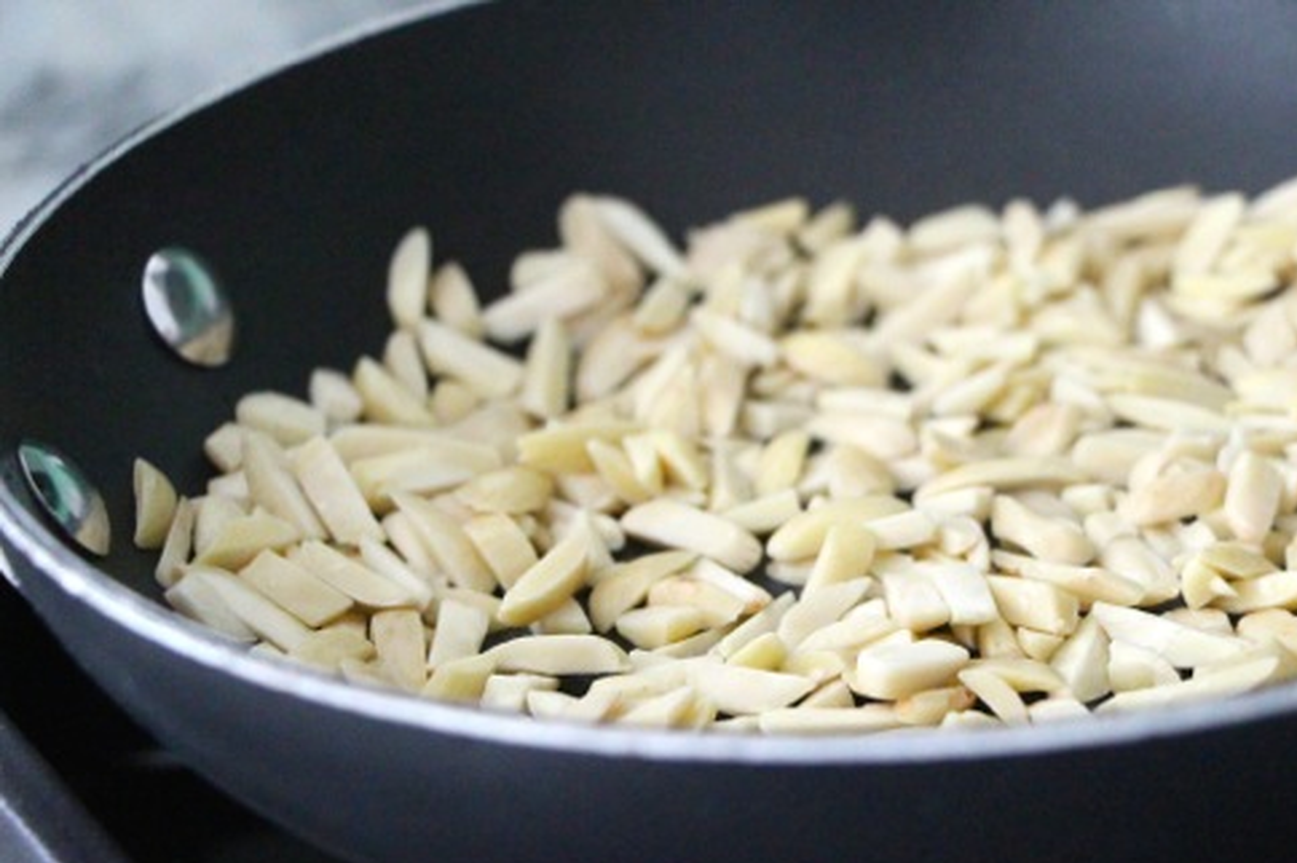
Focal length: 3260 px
[request] what depth is the pan rivet located at (x=188, y=306) at
[m] A rough figure will do.
[reply] 0.40 metres.
[request] What's the z-distance of the toasted almond sliver located at (x=1167, y=636) from the camera (m)? A rough figure will do.
[reply] 0.36 metres.
[request] Say the depth of the pile of slivered almonds located at (x=920, y=459). [m] A rough figure will do.
[reply] 0.40 metres.
[request] What would the toasted almond sliver located at (x=1167, y=636) measure tip to tip (m)? A rough figure will do.
[reply] 0.02 metres.
